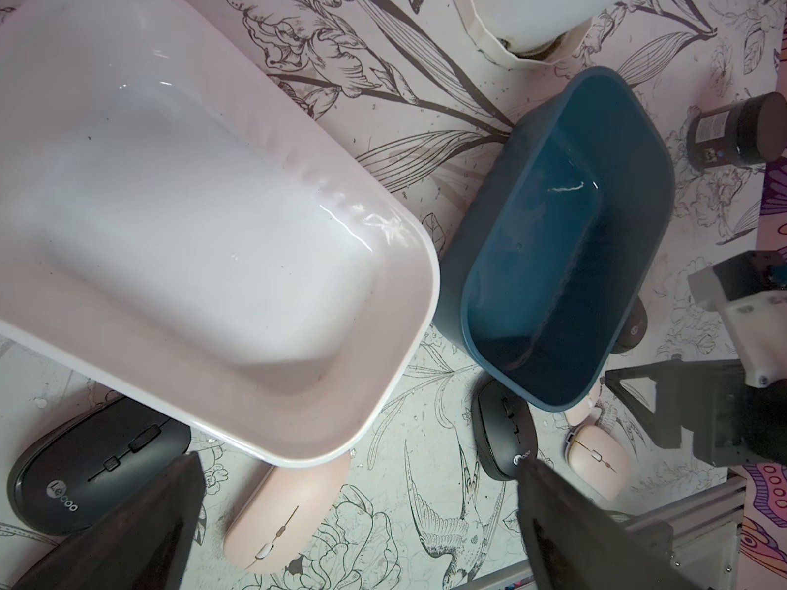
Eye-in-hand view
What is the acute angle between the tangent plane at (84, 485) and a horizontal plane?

5°

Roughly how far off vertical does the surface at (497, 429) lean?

85°

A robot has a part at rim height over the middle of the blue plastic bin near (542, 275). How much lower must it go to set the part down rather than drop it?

6.1 cm

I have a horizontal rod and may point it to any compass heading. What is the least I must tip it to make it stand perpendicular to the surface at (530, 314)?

88°

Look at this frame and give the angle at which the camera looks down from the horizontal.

63°

